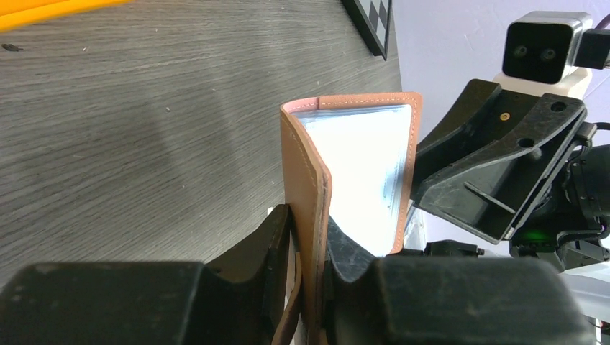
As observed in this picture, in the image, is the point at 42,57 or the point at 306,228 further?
the point at 42,57

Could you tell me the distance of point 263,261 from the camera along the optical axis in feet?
0.261

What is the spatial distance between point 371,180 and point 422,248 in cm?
72.0

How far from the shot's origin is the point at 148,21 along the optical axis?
0.193 metres

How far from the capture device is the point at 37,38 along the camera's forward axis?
147mm

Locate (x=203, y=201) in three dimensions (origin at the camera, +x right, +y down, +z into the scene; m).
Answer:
(-0.074, 0.021, 0.228)

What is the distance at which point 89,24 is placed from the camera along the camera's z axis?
0.541 ft

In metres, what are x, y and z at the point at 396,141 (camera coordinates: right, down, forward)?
(0.050, -0.017, 0.169)

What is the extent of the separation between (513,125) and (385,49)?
36.0cm

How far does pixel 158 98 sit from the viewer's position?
0.199m

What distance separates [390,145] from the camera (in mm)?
168

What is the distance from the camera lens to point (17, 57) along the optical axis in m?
0.141

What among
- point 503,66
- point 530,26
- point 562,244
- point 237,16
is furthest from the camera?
point 562,244

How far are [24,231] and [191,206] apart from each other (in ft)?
0.301

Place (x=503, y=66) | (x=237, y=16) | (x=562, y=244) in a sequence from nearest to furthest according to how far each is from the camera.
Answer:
(x=503, y=66) → (x=237, y=16) → (x=562, y=244)

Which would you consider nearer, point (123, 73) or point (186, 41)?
point (123, 73)

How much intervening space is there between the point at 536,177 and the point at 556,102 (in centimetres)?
5.1

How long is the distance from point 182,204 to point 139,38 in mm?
108

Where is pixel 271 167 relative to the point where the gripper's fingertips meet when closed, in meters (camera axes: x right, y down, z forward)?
(-0.029, -0.024, 0.146)

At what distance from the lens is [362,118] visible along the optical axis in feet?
0.502

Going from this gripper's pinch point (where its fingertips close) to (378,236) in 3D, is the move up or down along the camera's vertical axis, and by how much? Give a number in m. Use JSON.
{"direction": "down", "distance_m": 0.020}

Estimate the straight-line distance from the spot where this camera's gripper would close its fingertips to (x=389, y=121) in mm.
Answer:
67

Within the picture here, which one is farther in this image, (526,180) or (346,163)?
(526,180)

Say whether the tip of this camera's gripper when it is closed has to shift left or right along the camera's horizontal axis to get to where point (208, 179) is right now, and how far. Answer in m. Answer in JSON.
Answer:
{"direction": "left", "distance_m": 0.069}

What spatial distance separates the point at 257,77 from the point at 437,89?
0.517 metres

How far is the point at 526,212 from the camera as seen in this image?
0.203 m

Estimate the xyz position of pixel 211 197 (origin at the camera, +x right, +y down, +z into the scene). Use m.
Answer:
(-0.071, 0.018, 0.234)
